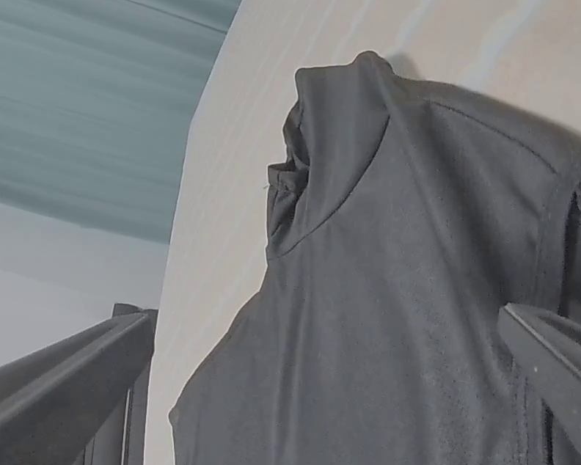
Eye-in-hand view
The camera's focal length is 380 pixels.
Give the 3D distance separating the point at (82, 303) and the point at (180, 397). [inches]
77.9 in.
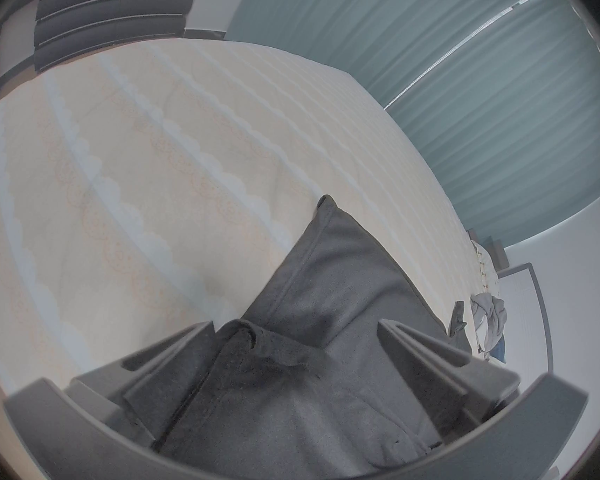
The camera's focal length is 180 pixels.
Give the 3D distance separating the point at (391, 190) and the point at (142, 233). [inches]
15.3 in.
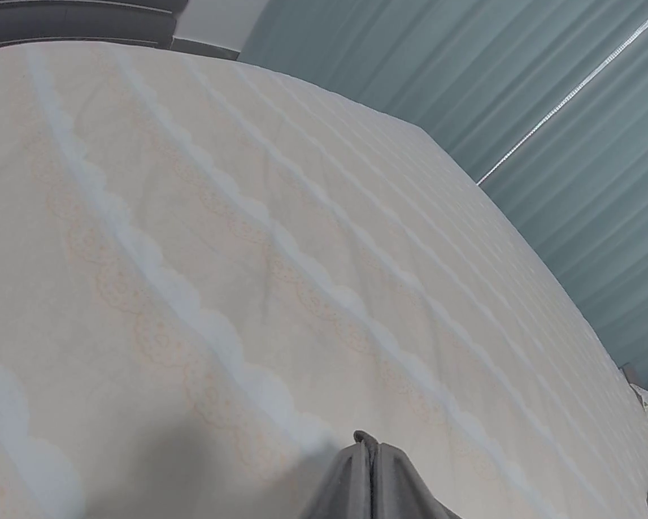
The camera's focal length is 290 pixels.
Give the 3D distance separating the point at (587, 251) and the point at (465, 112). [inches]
34.4 in.
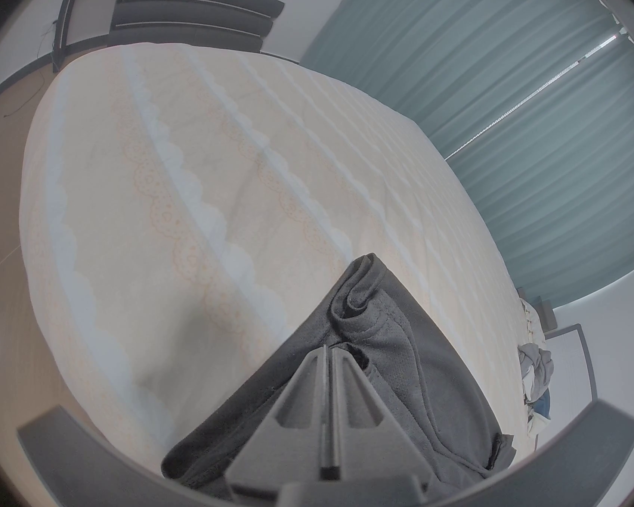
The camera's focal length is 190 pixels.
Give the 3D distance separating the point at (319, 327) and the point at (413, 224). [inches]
8.2 in.
